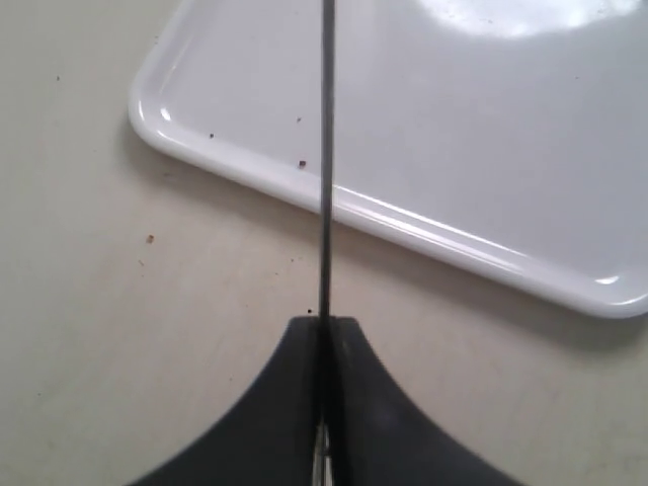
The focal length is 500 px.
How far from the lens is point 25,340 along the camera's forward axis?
0.220 meters

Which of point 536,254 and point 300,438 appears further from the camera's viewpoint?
point 536,254

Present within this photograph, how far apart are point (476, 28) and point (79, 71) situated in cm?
20.9

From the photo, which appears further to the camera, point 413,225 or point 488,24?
point 488,24

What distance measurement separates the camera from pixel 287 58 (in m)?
0.259

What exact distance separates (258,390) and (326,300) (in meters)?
0.135

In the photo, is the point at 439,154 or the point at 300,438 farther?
the point at 439,154

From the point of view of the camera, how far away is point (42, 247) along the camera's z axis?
0.234m

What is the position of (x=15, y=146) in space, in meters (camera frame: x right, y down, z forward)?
(-0.154, -0.037, 0.253)

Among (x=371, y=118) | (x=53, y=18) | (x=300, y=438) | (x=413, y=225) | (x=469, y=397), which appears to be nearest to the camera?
(x=300, y=438)

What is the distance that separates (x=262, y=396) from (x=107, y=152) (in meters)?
0.204

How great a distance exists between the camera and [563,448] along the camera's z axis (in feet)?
0.637

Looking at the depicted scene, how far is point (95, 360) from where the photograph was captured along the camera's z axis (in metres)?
0.215

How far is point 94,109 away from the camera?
0.258 metres

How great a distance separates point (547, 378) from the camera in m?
0.203

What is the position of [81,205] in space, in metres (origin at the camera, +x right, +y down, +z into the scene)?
(-0.115, -0.007, 0.240)

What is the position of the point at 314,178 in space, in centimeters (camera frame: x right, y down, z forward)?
(-0.4, -2.0, 23.5)

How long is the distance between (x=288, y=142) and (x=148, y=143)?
0.223 ft

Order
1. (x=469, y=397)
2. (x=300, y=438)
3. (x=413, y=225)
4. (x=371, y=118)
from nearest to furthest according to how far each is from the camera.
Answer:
(x=300, y=438) → (x=469, y=397) → (x=413, y=225) → (x=371, y=118)

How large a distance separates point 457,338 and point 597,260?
7.0cm

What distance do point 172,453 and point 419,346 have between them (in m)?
0.109

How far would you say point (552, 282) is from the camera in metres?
0.210

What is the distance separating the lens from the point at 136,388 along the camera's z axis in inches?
8.29
